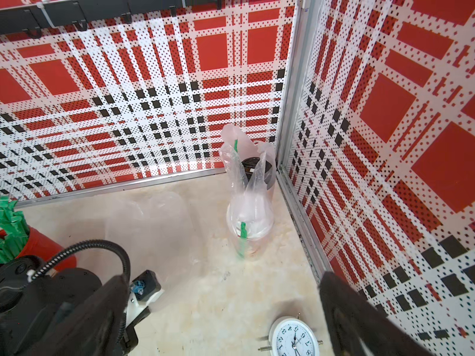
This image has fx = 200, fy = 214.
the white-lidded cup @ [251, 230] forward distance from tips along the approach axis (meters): 0.20
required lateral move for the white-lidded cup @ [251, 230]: right
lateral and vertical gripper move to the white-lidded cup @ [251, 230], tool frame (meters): right 0.05 and down 0.14
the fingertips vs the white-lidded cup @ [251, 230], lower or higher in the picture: lower
